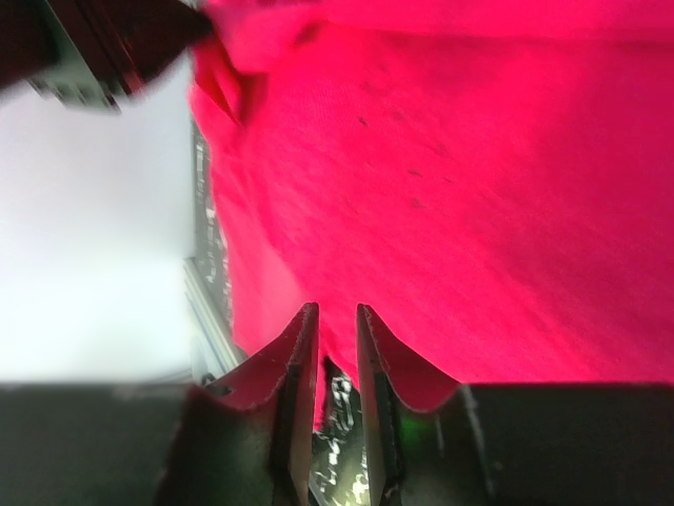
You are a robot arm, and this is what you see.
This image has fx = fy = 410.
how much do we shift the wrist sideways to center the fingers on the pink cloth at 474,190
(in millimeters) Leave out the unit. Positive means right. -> 54
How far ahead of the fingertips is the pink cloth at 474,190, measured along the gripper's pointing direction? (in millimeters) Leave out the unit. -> 41
